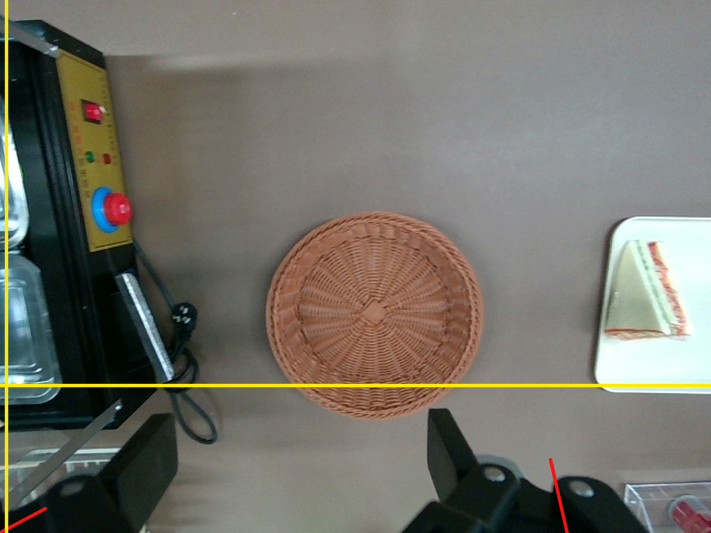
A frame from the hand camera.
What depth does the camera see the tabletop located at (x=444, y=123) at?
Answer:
589 mm.
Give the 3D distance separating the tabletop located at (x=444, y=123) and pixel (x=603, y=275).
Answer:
321 mm.
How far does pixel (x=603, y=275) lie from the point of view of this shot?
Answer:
627 mm.
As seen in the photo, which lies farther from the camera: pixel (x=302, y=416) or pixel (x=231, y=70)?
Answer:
Pixel (x=302, y=416).
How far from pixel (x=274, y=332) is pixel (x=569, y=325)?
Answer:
434 mm.
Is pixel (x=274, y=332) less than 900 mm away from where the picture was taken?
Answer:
Yes.
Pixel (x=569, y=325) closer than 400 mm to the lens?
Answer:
No.
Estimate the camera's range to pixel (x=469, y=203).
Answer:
609 mm.
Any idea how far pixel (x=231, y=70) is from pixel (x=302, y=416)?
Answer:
517 mm.
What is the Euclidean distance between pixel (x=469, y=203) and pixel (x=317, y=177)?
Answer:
218 mm.
